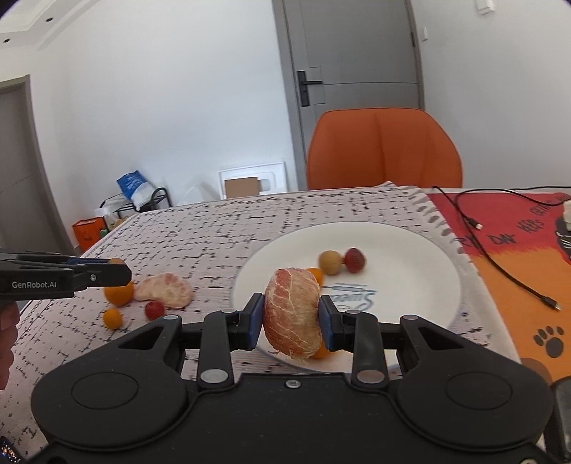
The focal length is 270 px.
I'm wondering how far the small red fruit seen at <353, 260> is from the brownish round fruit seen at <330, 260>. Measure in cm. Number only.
2.5
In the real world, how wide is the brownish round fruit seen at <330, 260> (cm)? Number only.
2.5
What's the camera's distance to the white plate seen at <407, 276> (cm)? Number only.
25.1
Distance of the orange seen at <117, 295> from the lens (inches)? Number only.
10.6
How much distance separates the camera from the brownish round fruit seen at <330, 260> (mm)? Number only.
275
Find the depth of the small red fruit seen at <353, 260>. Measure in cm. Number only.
27.3
